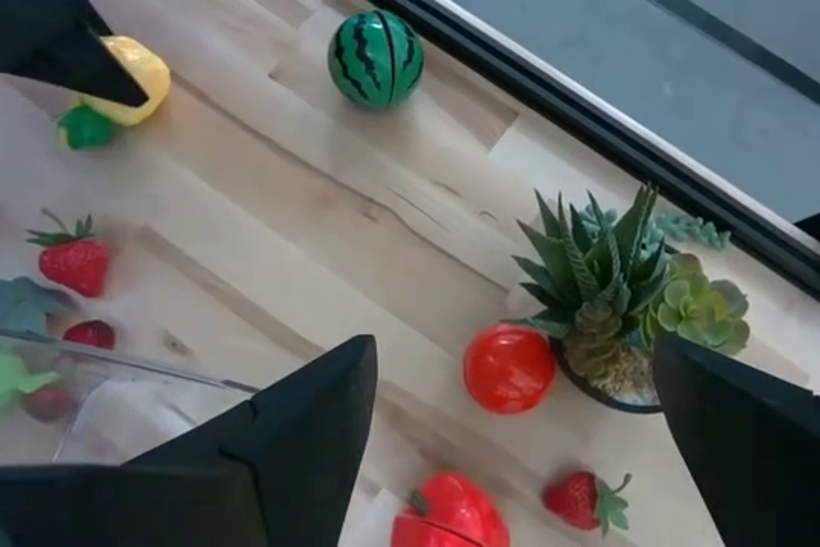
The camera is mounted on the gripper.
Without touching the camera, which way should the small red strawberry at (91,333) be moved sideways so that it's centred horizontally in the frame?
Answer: Right
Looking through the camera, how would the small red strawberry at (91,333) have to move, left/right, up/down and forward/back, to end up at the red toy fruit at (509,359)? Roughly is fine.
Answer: Right 241 mm / down 15 mm / forward 2 mm
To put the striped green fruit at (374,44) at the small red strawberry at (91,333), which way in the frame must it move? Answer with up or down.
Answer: Down
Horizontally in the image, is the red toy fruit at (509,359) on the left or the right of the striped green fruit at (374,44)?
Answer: Right
